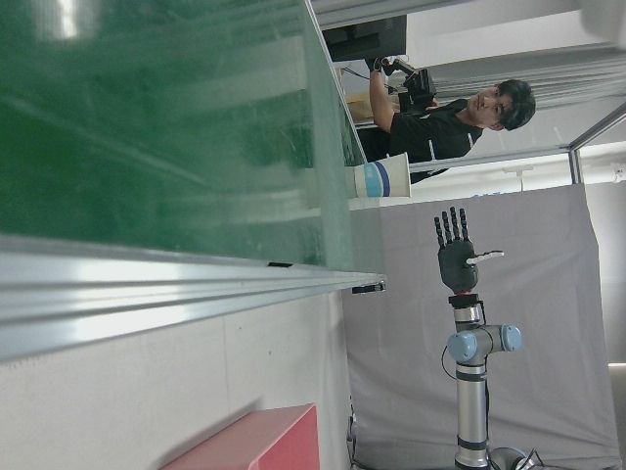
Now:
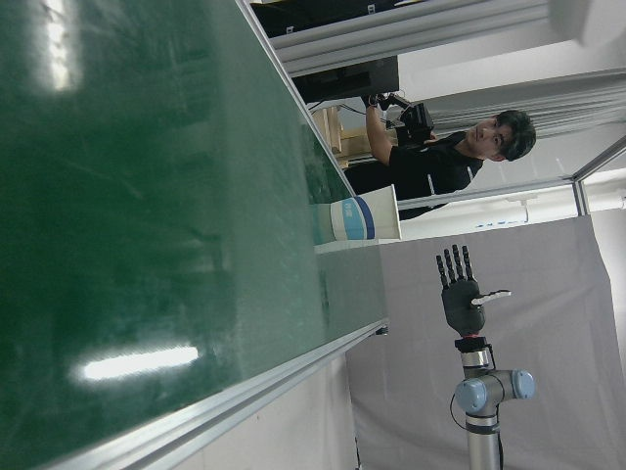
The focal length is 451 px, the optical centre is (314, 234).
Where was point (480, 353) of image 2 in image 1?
[472, 309]
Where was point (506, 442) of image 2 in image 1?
[492, 393]
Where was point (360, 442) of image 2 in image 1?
[354, 393]
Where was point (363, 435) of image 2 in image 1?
[357, 387]
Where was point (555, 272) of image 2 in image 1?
[546, 237]
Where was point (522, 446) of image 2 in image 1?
[507, 399]
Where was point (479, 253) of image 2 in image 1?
[475, 217]
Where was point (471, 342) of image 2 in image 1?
[464, 298]
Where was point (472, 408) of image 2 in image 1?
[463, 358]
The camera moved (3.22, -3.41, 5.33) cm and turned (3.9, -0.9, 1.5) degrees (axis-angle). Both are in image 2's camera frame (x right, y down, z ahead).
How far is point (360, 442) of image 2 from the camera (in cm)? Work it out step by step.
Match in image 1: (354, 393)
Lens distortion: small
Without the rotation = (354, 393) rotated by (-3.9, 0.9, -1.5) degrees = (367, 427)
Shift in y = 427 - 442 = -15 px
Pixels from centre = 427 - 234 = 193 px
Depth = (focal length * move down - pixels from centre * move ahead) / shift = (451 * (-3.41) - 193 * 5.33) / (-15) = (-1537.91 - 1028.69) / (-15) = -2566.6 / (-15) = 171.1 cm
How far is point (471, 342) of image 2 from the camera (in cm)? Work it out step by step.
Match in image 1: (464, 298)
Lens distortion: small
Without the rotation = (464, 298) rotated by (-3.9, 0.9, -1.5) degrees = (476, 326)
Shift in y = 326 - 342 = -16 px
Pixels from centre = 326 - 234 = 92 px
Depth = (focal length * move down - pixels from centre * move ahead) / shift = (451 * (-3.41) - 92 * 5.33) / (-16) = (-1537.91 - 490.36) / (-16) = -2028.27 / (-16) = 126.8 cm
